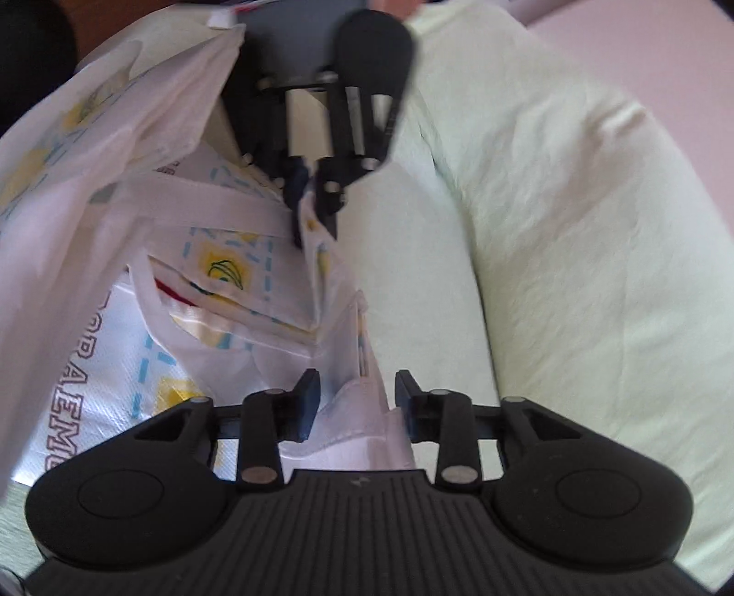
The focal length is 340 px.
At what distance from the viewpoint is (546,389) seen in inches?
15.31

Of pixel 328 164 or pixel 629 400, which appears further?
pixel 629 400

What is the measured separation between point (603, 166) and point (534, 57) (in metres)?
0.386

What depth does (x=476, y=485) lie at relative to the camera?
5.3 cm

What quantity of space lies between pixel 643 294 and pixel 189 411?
19.16 inches

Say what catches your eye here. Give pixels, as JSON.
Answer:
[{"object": "pale pink wall", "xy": [665, 69]}, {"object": "bag", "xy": [115, 184]}]

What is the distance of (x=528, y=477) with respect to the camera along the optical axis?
0.049 m

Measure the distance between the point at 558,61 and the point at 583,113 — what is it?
0.204 m

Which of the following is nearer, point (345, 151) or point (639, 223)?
point (345, 151)

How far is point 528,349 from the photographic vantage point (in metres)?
0.425

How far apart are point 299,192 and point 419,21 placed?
4.099 ft

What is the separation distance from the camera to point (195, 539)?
0.113 ft

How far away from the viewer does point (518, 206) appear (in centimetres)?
51.4

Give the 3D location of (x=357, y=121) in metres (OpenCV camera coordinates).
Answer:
(0.000, -0.069, 0.127)

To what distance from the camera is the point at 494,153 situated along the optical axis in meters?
0.577

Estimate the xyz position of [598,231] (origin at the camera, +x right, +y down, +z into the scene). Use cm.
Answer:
(34.5, -8.6, 39.7)

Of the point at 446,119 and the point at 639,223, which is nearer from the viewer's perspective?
the point at 639,223

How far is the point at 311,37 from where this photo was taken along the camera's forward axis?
4.37 inches
